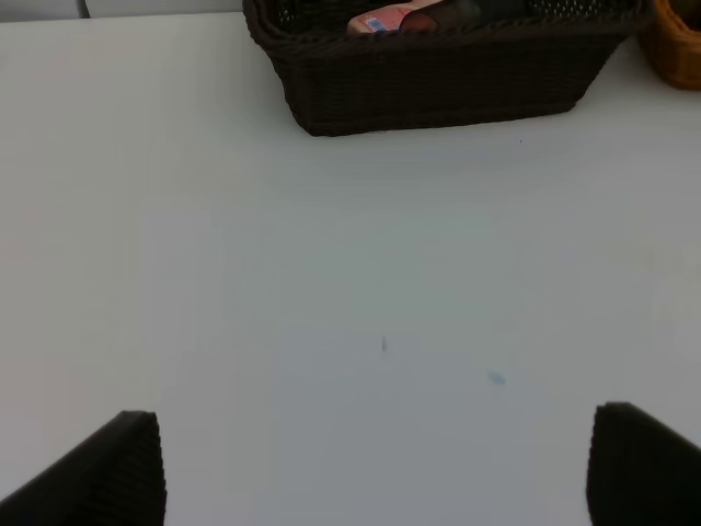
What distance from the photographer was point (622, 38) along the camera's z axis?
1.594 feet

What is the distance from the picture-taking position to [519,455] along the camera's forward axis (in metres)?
0.377

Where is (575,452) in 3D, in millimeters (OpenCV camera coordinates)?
(128, 108, 379)

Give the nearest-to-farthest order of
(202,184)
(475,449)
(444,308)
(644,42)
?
(475,449), (444,308), (202,184), (644,42)

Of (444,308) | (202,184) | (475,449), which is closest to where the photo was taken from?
(475,449)

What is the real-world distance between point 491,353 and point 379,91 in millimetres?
209

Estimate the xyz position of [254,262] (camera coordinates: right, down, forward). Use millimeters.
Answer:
(-65, 2, 455)

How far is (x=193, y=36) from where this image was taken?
1.967 feet

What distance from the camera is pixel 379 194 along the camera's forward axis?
49.4cm

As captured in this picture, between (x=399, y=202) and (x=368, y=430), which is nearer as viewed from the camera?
(x=368, y=430)

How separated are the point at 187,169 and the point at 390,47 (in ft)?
0.575

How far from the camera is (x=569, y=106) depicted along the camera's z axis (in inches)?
21.32

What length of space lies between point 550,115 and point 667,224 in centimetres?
13.0

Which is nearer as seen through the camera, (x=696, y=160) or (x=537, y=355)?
(x=537, y=355)

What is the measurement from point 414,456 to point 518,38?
0.951 ft

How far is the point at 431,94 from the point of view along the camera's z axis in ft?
1.656

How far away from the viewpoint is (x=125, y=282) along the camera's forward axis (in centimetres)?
44.4

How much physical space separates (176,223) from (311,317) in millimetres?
125

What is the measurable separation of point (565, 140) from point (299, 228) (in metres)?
0.226

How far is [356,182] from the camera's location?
0.501 m

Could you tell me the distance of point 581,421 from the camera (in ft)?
1.279

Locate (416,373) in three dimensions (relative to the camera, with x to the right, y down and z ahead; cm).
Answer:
(4.1, 6.9, 40.7)
